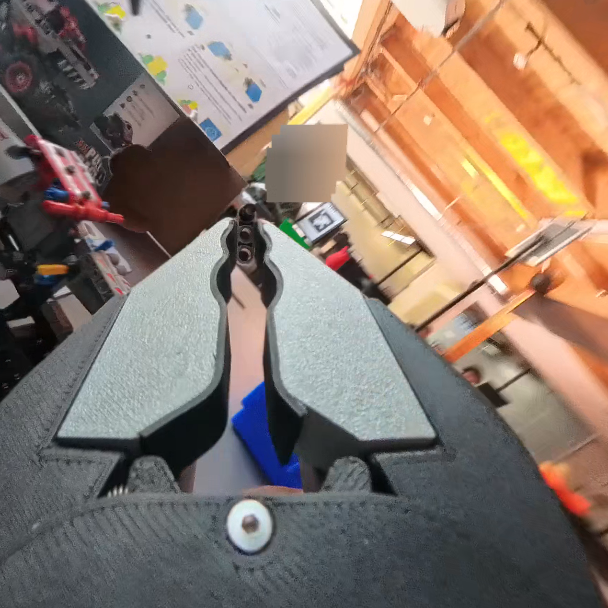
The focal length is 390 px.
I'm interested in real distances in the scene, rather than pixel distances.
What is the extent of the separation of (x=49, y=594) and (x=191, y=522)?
1.7 cm

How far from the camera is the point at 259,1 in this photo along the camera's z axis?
0.562m

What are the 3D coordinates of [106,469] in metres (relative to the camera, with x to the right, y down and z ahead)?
(-0.031, 0.025, 0.058)

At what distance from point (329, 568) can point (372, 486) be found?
0.65 inches

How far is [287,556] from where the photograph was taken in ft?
0.168

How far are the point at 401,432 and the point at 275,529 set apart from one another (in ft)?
0.091

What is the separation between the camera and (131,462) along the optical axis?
0.062 m

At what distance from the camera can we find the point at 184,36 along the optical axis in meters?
0.485

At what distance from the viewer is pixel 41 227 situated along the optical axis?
18.5 cm

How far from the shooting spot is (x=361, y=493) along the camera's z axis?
0.062 m

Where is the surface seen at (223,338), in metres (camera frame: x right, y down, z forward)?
(-0.019, 0.007, 0.083)

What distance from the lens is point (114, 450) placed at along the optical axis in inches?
2.43

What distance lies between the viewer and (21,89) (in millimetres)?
327

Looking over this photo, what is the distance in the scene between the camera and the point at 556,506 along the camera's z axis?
6.6 cm

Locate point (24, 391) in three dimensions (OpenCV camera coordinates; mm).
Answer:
(-52, 16, 66)

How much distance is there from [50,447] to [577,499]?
592.7 cm
